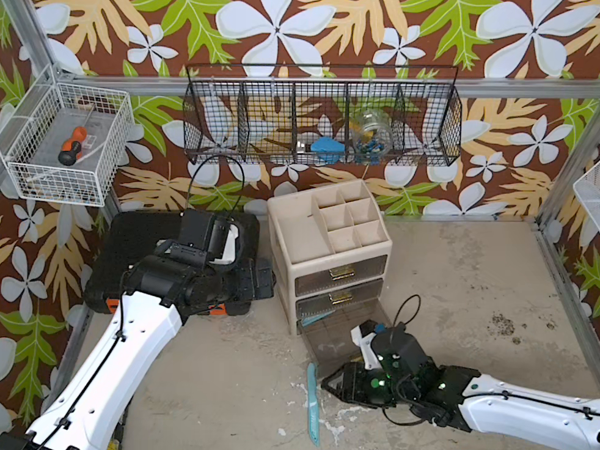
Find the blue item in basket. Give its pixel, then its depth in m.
(327, 148), 0.969 m
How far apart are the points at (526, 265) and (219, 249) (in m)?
0.871
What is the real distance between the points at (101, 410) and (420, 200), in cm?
100.2
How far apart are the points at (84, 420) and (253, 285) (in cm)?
31.6
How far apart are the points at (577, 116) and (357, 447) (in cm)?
88.5
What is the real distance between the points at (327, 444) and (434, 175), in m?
0.716
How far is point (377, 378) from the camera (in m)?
0.731
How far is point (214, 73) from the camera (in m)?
0.945
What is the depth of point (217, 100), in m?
0.965
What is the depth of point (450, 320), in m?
1.032
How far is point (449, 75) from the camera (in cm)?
93.6
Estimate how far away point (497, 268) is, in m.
1.134
